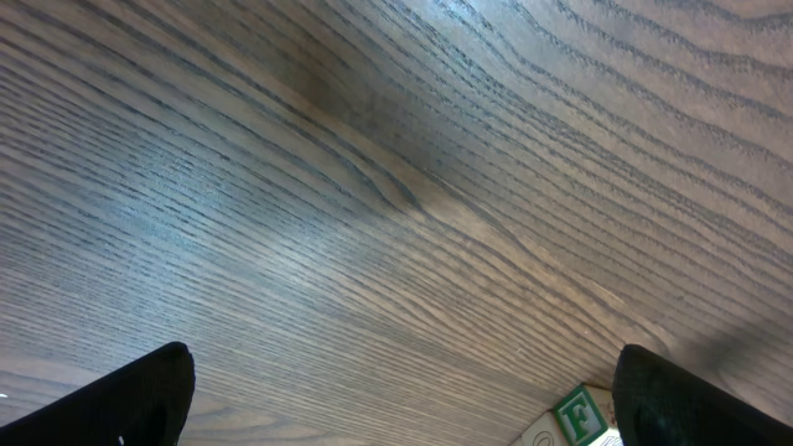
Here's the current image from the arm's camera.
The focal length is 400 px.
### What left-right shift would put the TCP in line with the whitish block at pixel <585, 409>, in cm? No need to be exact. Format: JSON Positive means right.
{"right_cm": 11}

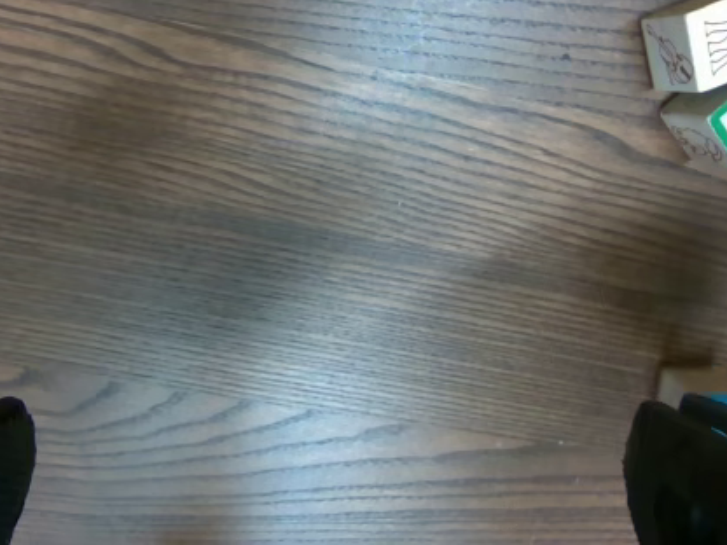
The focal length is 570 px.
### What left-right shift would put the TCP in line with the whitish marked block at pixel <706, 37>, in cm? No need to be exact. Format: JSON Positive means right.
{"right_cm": 14}

